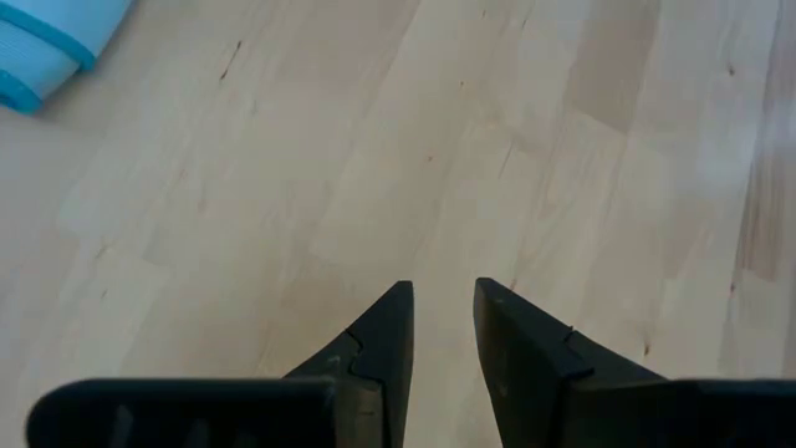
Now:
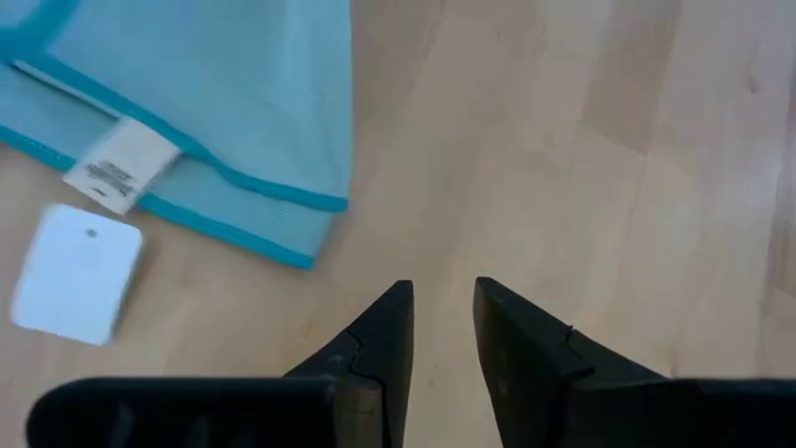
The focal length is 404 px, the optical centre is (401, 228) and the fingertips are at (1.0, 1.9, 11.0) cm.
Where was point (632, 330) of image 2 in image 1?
[608, 312]
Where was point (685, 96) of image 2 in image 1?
[666, 78]
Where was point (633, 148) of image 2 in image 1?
[615, 128]
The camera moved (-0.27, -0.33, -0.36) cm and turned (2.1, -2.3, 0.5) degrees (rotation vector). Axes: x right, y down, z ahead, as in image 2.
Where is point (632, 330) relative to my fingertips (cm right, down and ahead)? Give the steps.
In image 1: (608, 312)
Lens distortion: small
Without the rotation = (608, 312) rotated by (-2.1, 2.3, -0.5) degrees = (632, 328)
Parallax in y = 328 - 330 = -2 px, too small to triangulate
Depth: about 21.0 cm
Right of the camera = (x - centre x) * depth / focal length = (632 - 401) * 21.0 / 404 = 12.0 cm
Down from the camera = (y - centre y) * depth / focal length = (330 - 228) * 21.0 / 404 = 5.3 cm
Offset = (right, down, depth) - fingertips = (12.0, 5.3, 21.0) - (1.0, 1.9, 11.0) = (11.0, 3.4, 10.0) cm
Would the fingertips close on that exact spot? no
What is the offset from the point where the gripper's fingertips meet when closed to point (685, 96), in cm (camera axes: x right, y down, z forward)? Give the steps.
In image 1: (666, 78)
Lens distortion: small
Without the rotation = (666, 78) rotated by (-2.1, 2.3, -0.5) degrees = (685, 88)
Parallax in y = 88 - 96 = -8 px, too small to triangulate
Depth: about 25.5 cm
Right of the camera: about 18.2 cm
Down from the camera: about -8.5 cm
Offset = (right, down, depth) - fingertips = (18.2, -8.5, 25.5) - (1.0, 1.9, 11.0) = (17.2, -10.4, 14.5) cm
Would the fingertips close on that exact spot? no
